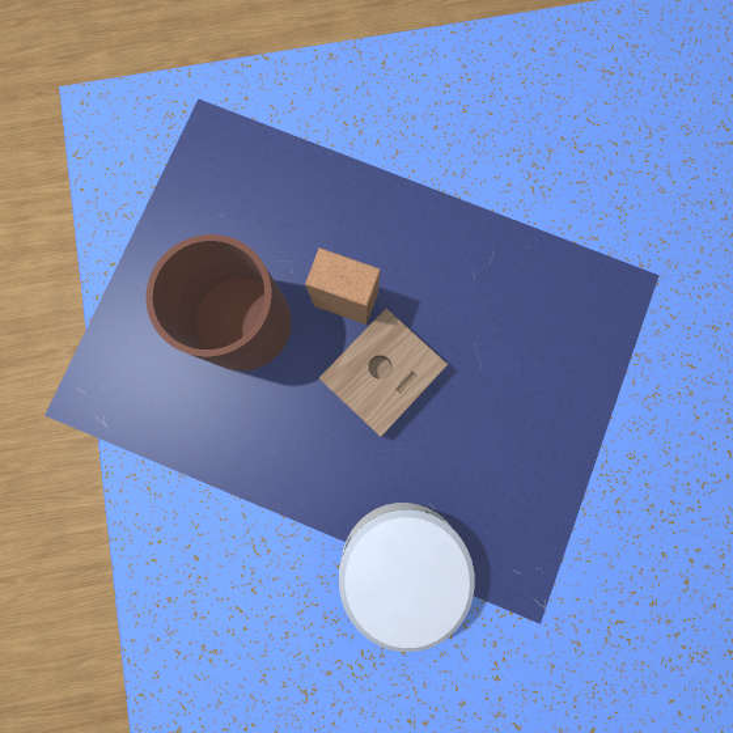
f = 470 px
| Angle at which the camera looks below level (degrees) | 83 |
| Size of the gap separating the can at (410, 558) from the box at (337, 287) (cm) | 12.8 |
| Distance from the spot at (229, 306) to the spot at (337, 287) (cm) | 9.5 |
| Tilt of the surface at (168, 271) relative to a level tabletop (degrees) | 89 |
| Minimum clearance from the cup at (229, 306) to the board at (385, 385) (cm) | 3.6 |
